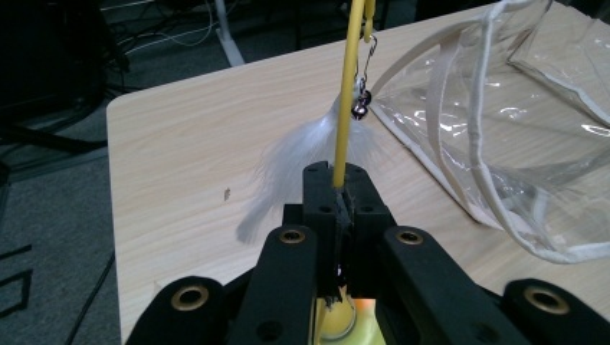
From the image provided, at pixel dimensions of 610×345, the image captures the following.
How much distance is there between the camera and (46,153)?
47.23 inches

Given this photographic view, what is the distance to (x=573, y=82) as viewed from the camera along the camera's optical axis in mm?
410

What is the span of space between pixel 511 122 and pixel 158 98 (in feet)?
1.50

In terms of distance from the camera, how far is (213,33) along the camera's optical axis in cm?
176.4

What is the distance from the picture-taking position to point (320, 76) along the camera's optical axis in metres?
0.45

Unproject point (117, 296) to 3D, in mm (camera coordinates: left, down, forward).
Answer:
(528, 349, 871)

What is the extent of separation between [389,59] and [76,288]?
1.02 meters

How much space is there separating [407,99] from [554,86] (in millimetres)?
199

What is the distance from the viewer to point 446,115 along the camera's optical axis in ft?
1.28

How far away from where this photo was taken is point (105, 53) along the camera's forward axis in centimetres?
153.3

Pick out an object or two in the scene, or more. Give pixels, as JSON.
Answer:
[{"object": "feather", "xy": [288, 168]}, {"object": "yellow wand", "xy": [348, 92]}]

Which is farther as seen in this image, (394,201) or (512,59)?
(512,59)

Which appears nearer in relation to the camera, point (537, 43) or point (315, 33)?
point (537, 43)

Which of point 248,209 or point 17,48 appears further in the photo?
point 17,48

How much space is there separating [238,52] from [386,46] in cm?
126.4

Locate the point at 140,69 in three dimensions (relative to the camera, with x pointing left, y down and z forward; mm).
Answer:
(829, -519, 1561)

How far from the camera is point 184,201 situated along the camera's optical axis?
31.9cm

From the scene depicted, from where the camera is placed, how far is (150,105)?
0.41 metres
